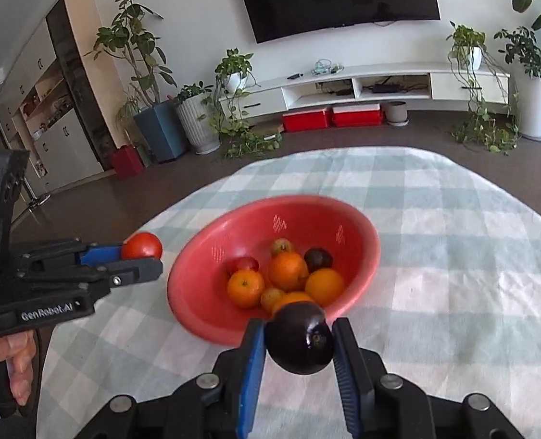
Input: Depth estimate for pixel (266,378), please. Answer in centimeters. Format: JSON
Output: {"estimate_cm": 21.9}
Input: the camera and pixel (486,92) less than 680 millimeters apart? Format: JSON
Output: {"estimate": false}
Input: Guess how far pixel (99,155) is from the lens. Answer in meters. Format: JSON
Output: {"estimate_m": 3.111}
